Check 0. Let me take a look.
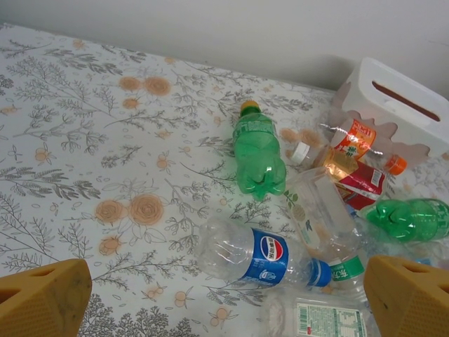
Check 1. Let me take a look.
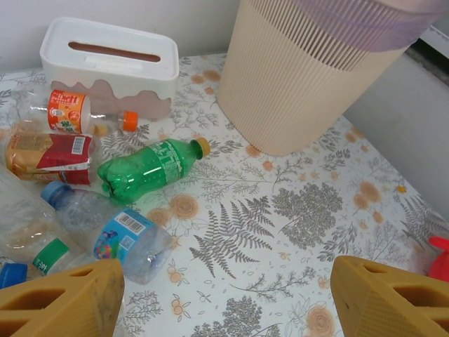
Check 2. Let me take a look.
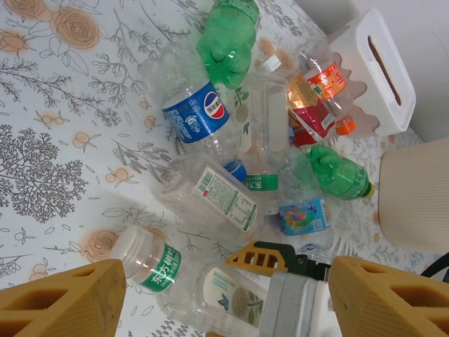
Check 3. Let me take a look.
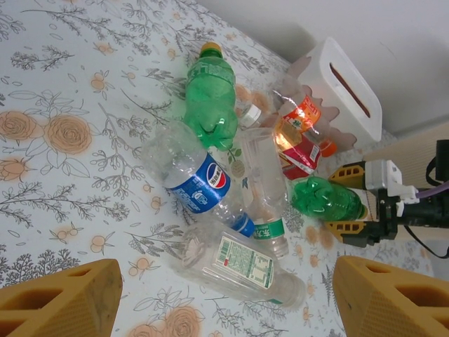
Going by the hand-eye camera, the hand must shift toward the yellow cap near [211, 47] up.
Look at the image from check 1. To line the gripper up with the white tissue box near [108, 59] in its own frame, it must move 0.043 m up.
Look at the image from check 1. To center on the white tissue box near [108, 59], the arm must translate left.
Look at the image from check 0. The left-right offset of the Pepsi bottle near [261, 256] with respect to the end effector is 0.036 m right.
